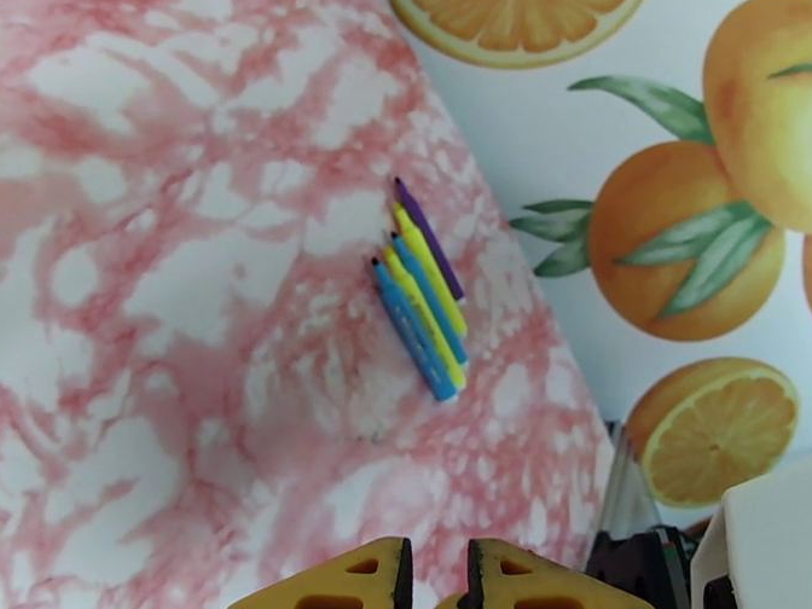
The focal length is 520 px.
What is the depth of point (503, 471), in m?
0.43
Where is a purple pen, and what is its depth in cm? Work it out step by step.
Location: (405, 196)
Opposite edges: (395, 178), (462, 297)
Size in the image = √((462 − 395)² + (297 − 178)²) = 137 px
True size ≈ 11.7 cm
Depth = focal length × true size ÷ size in the image = 520 × 11.7 ÷ 137 = 44.4 cm
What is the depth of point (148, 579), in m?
0.17
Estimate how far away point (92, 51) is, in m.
0.22
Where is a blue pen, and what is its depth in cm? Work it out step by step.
Location: (405, 320)
Opposite edges: (372, 260), (447, 399)
Size in the image = √((447 − 372)² + (399 − 260)²) = 158 px
True size ≈ 11.8 cm
Depth = focal length × true size ÷ size in the image = 520 × 11.8 ÷ 158 = 38.8 cm
